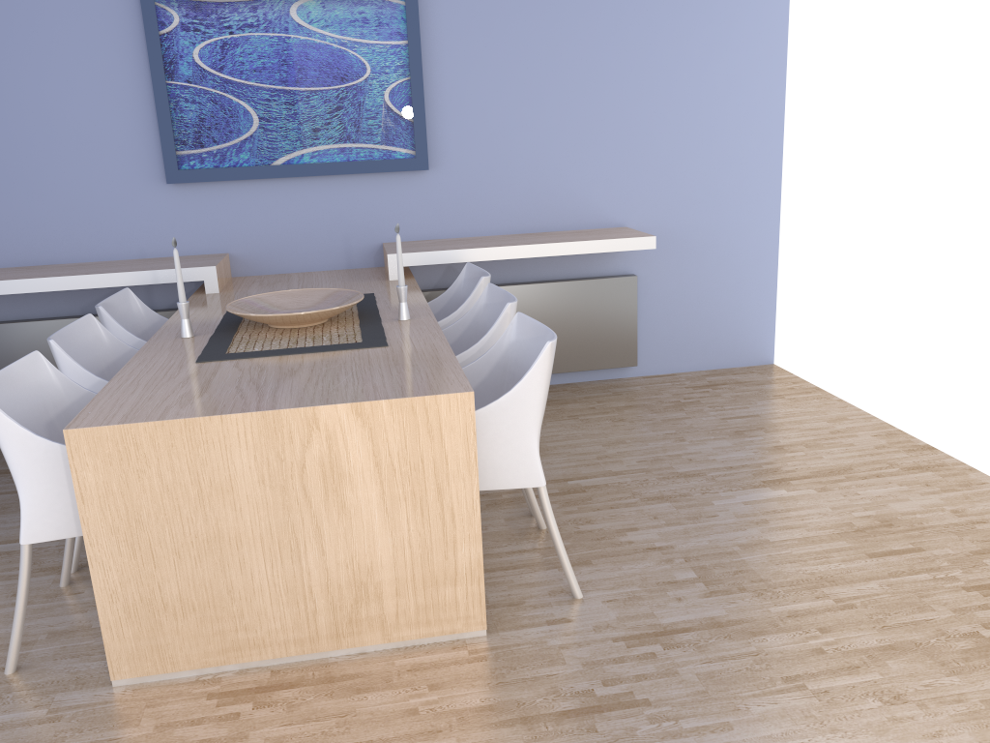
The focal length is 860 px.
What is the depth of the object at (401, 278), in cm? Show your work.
Endpoints: (397, 225), (404, 320)
Real size: about 34.4 cm
Apparent size = sqrt((404 - 397)^2 + (320 - 225)^2) = 95 px
Distance from the camera = focal length * real size / apparent size = 860 * 34.4 / 95 = 311.4 cm
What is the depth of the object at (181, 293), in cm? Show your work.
Endpoints: (175, 238), (187, 338)
Real size: about 34.6 cm
Apparent size = sqrt((187 - 175)^2 + (338 - 238)^2) = 101 px
Distance from the camera = focal length * real size / apparent size = 860 * 34.6 / 101 = 294.6 cm
